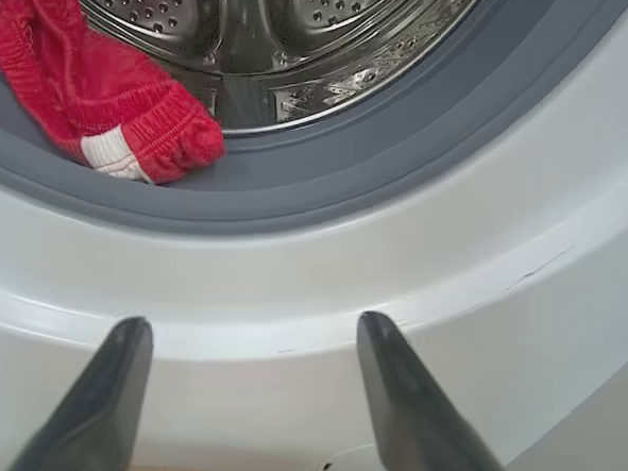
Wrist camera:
1. What's the camera's distance to the spot at pixel [511, 4]? I need it in centimetres. Leave out the unit.
22.5
2. Based on this photo, what's the distance between the spot at pixel [567, 232] and the spot at pixel [191, 111]? I need it in centimetres. Leave out the unit.
19.3
3. Depth reading at the spot at pixel [242, 171]? I need it in centimetres. Leave out the unit.
26.4
4. How far does the spot at pixel [571, 86] sit from the spot at pixel [254, 279]? I need it in centimetres. Leave out the unit.
17.4
5. What's the depth of the spot at pixel [571, 86] in this frame? I need it in centimetres. Leave out the unit.
23.0
6. the spot at pixel [254, 279] further from lens than the spot at pixel [191, 111]
Write 1 for yes and 0 for no.
1
7. I want to know how far the spot at pixel [567, 232] is from the camera. I need it in centimetres. Leave out the unit.
26.7
